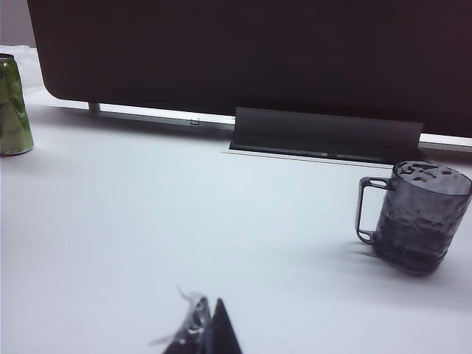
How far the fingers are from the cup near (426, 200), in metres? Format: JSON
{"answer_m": 0.291}
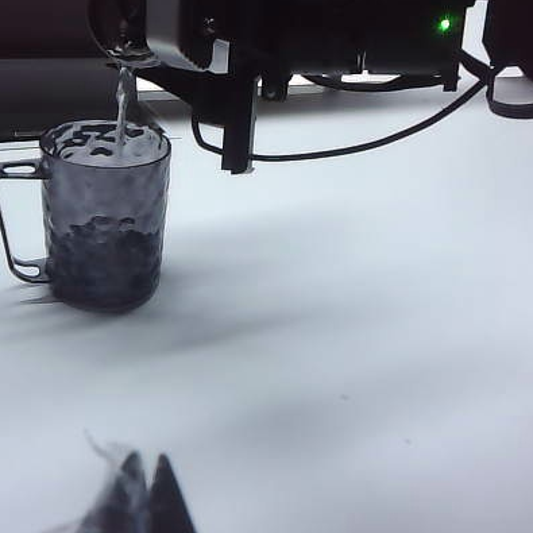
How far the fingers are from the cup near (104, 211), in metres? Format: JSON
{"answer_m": 0.262}
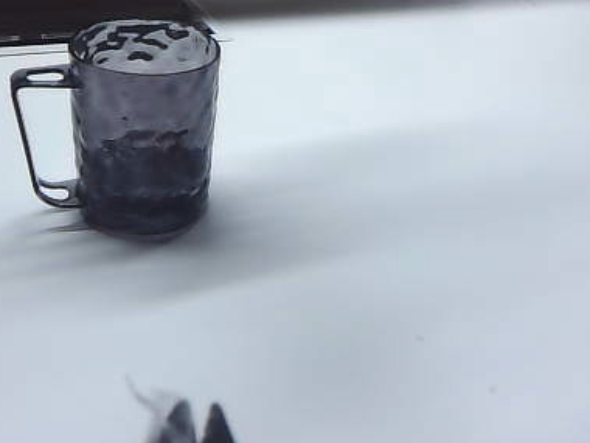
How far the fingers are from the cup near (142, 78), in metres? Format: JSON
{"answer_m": 0.254}
